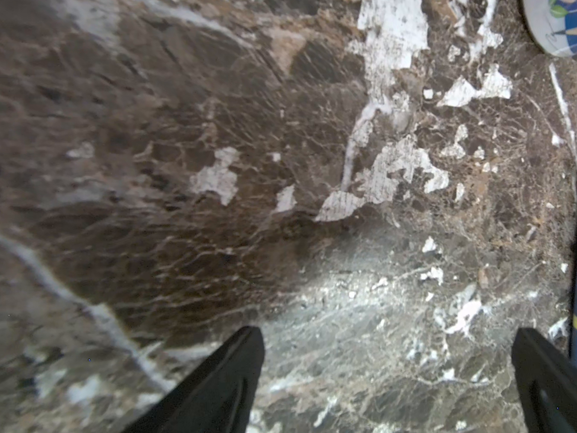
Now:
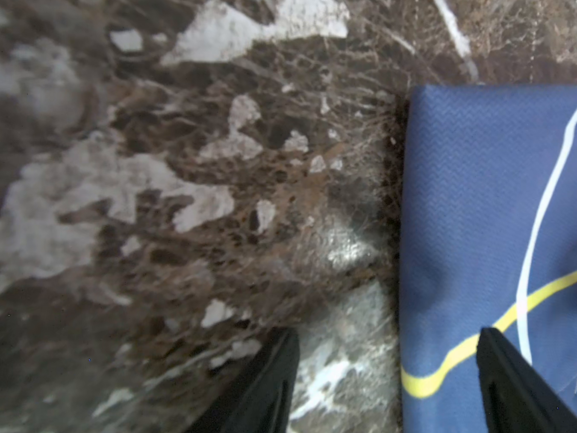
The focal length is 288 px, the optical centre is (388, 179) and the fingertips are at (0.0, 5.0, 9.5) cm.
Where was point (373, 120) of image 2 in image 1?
[515, 146]
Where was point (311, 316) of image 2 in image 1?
[468, 262]
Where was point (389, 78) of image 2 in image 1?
[525, 122]
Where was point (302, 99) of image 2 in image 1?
[485, 129]
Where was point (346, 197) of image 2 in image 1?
[496, 190]
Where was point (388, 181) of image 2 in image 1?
[517, 185]
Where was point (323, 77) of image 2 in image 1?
[496, 118]
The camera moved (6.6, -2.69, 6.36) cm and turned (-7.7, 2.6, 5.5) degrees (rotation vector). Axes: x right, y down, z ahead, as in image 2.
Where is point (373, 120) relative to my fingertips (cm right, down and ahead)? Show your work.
Same point in image 1: (515, 146)
Lens distortion: small
Corrected for the turn = (515, 146) rotated by (7.7, -2.6, -5.5) degrees = (497, 95)
Shift in x = 497 - 373 = 124 px
Pixels from centre = 497 - 388 = 109 px
Depth = (focal length × move right - pixels from centre × move ahead) / shift = (288 × 6.6 - 109 × 6.36) / 124 = (1900.8 - 693.24) / 124 = 1207.56 / 124 = 9.7 cm
Right of the camera = (x - centre x) × depth / focal length = (373 - 388) × 9.7 / 288 = -0.5 cm
Down from the camera = (y - centre y) × depth / focal length = (120 - 179) × 9.7 / 288 = -2.0 cm
From the fingertips = (right, down, depth) - fingertips = (-0.5, -2.0, 9.7) - (0.0, 5.0, 9.5) = (-0.5, -7.0, 0.2) cm
Between the fingers? no
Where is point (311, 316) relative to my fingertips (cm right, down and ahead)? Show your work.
Same point in image 1: (468, 262)
Lens distortion: small
Corrected for the turn = (468, 262) rotated by (7.7, -2.6, -5.5) degrees = (458, 214)
Shift in x = 458 - 311 = 147 px
Pixels from centre = 458 - 388 = 70 px
Depth = (focal length × move right - pixels from centre × move ahead) / shift = (288 × 6.6 - 70 × 6.36) / 147 = (1900.8 - 445.2) / 147 = 1455.6 / 147 = 9.9 cm
Right of the camera ≈ -2.6 cm
Down from the camera ≈ 4.4 cm
From the fingertips = (right, down, depth) - fingertips = (-2.6, 4.4, 9.9) - (0.0, 5.0, 9.5) = (-2.6, -0.6, 0.4) cm
Between the fingers? maybe
